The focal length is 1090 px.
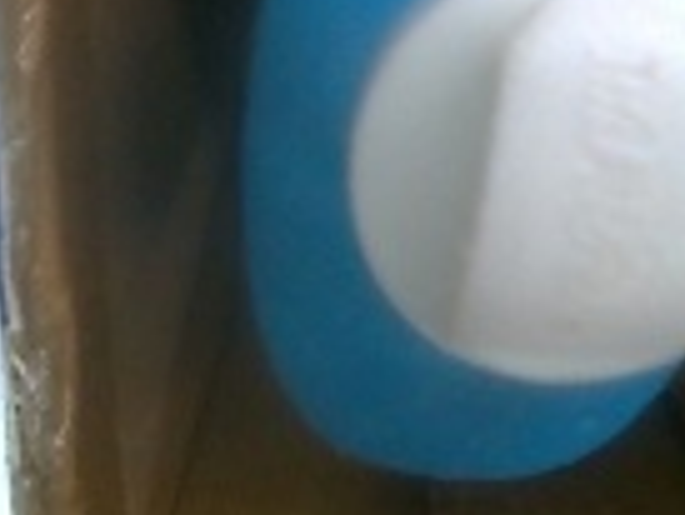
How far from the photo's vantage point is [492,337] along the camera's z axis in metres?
0.081

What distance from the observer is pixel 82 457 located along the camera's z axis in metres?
0.129

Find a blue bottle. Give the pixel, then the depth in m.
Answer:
(467, 347), 0.082 m

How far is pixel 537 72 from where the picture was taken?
6.9cm

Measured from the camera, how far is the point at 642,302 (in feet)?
0.256

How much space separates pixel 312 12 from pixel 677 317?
4.2 centimetres

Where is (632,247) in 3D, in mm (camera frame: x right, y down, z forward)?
(20, -1, 75)

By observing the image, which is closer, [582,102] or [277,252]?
[582,102]

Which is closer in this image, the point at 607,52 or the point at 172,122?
the point at 607,52

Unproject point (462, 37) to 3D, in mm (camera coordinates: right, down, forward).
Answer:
(8, -15, 72)

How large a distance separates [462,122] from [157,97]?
10.2cm

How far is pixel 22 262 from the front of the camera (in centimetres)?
11.9

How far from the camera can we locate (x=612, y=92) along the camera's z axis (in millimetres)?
69

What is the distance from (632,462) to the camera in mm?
175

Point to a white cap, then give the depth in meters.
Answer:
[577, 167], 0.072 meters

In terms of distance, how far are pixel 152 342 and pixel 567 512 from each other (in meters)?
0.067

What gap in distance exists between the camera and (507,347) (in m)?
0.082

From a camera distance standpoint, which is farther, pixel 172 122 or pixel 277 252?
pixel 172 122

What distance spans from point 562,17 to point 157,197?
10.9cm
